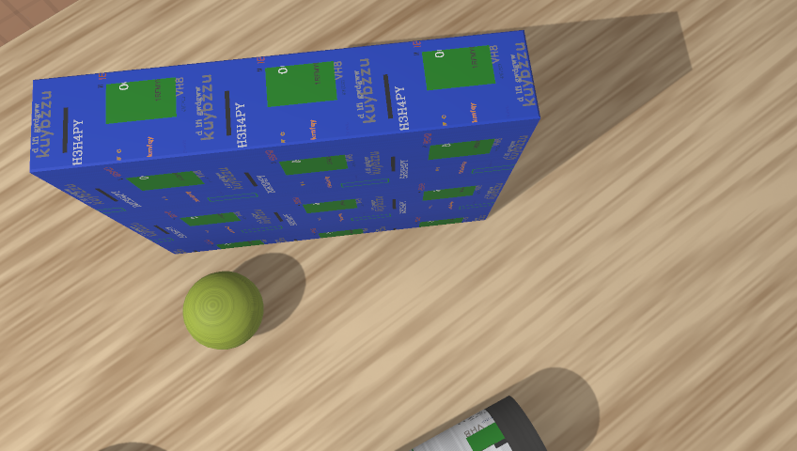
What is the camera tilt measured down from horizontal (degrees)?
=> 76
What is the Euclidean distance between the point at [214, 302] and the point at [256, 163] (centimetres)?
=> 10.8
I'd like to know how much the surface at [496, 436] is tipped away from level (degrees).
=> 31
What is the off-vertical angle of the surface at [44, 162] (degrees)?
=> 90
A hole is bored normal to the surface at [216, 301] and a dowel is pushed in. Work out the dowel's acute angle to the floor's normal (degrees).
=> 8
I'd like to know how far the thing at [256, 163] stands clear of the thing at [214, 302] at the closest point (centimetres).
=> 1.8
